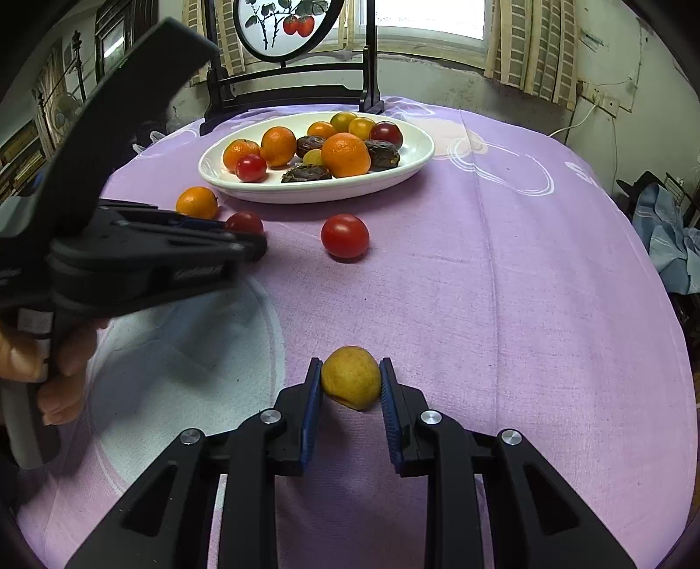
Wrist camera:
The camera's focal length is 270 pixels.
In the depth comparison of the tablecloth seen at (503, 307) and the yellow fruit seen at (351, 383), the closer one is the yellow fruit.
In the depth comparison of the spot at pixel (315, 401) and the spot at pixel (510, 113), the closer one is the spot at pixel (315, 401).
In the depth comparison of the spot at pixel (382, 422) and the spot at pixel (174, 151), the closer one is the spot at pixel (382, 422).
